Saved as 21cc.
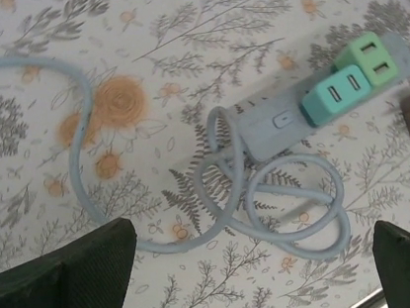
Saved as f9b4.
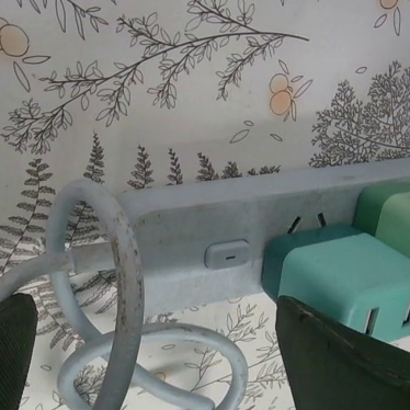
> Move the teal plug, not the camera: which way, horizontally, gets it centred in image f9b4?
left
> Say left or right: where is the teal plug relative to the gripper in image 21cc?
right
